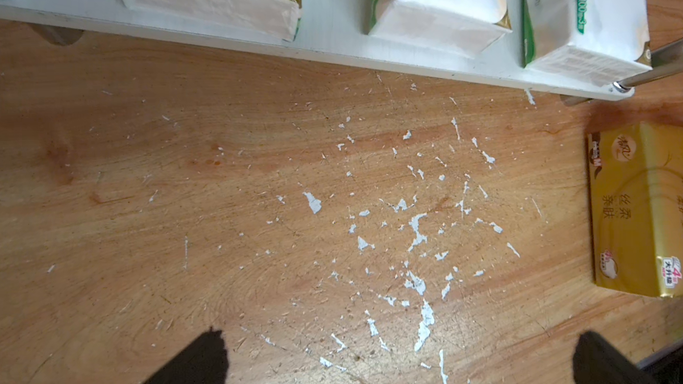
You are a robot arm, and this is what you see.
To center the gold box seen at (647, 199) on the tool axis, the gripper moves 243 millimetres to the right and 103 millimetres down.
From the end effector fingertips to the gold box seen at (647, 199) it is 340 millimetres.
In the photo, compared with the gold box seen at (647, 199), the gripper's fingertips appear lower.
